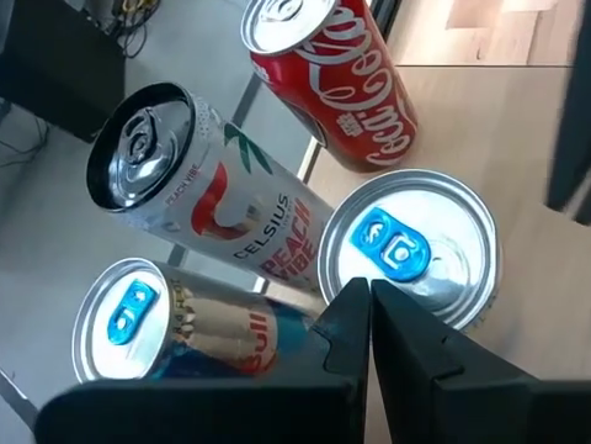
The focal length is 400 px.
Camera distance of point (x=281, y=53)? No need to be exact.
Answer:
18 cm.
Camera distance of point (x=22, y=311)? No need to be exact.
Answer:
199 cm.
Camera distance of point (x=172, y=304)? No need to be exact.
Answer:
15 cm.
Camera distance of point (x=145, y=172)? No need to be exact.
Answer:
15 cm.
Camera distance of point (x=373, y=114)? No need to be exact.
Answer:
22 cm.
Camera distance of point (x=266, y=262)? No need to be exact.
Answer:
19 cm.
